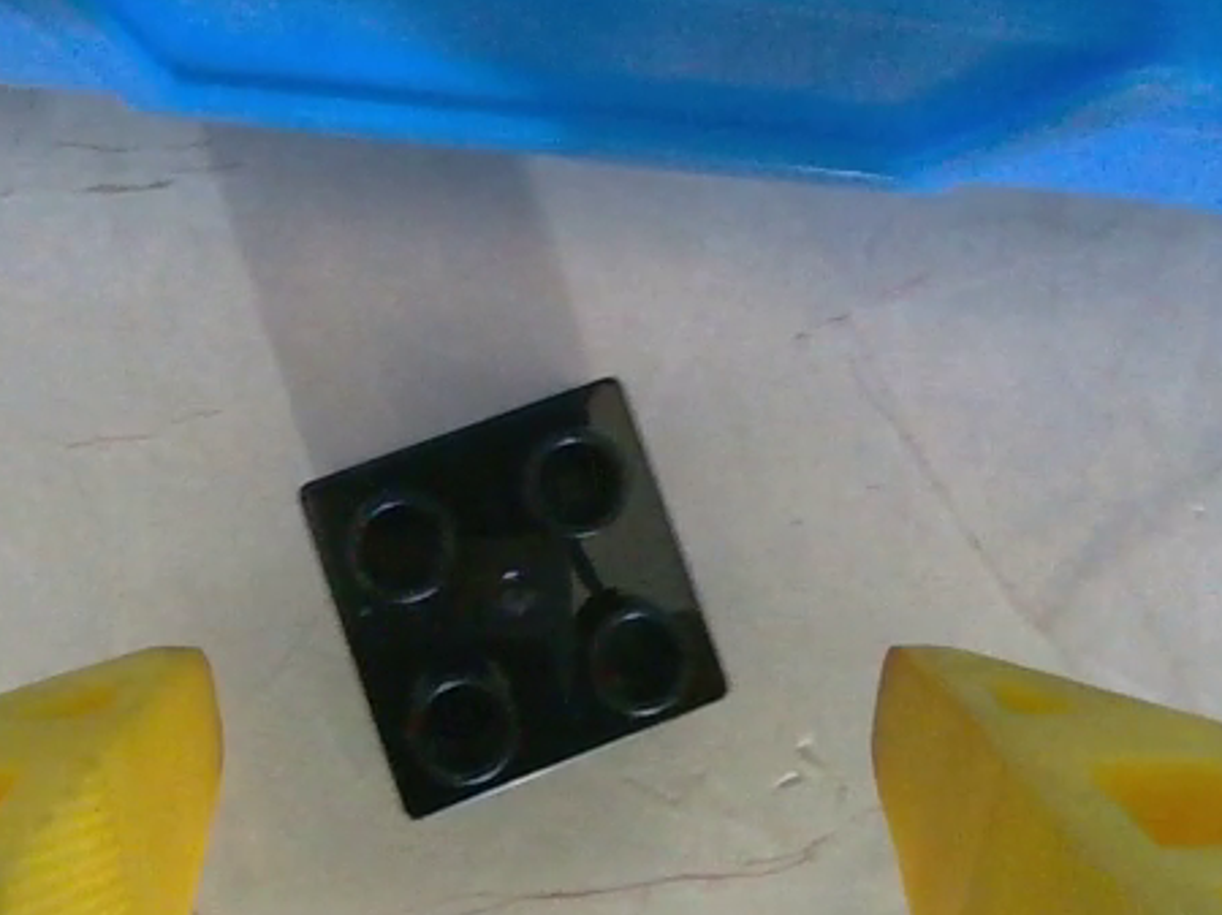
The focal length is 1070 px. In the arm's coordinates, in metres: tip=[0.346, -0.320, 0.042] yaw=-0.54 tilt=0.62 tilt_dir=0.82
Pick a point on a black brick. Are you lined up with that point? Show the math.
Black brick: at (511, 595)
Where the gripper would land if lowered straight down: (544, 707)
Offset right in the picture ~ -0.003 m
Offset up in the picture ~ 0.009 m
Picture right, in the arm's axes = (cos(yaw), sin(yaw)) = (cos(-0.54), sin(-0.54)) = (0.858, -0.514)
Picture up, in the arm's axes = (-sin(yaw), cos(yaw)) = (0.514, 0.858)
Move = offset right * picture right + offset up * picture up = -0.003 * (0.858, -0.514) + 0.009 * (0.514, 0.858) = (0.002, 0.009) m
New position = tip + move = (0.346, -0.320) + (0.002, 0.009) = (0.348, -0.311) m
Length of the move = sqrt(0.002**2 + 0.009**2) = 0.009 m
Lined up (within 0.02 m)? 0.009 < 0.02, so yes
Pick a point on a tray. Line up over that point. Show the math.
Tray: at (579, 4)
Where the gripper would land if lowered straight down: (544, 707)
Offset right in the picture ~ -0.002 m
Offset up in the picture ~ 0.051 m
Picture right, in the arm's axes = (cos(yaw), sin(yaw)) = (cos(-0.54), sin(-0.54)) = (0.858, -0.514)
Picture up, in the arm's axes = (-sin(yaw), cos(yaw)) = (0.514, 0.858)
Move = offset right * picture right + offset up * picture up = -0.002 * (0.858, -0.514) + 0.051 * (0.514, 0.858) = (0.024, 0.045) m
New position = tip + move = (0.346, -0.320) + (0.024, 0.045) = (0.370, -0.275) m
Length of the move = sqrt(0.024**2 + 0.045**2) = 0.051 m
Already lined up (within 0.02 m)? 0.051 >= 0.02, so no
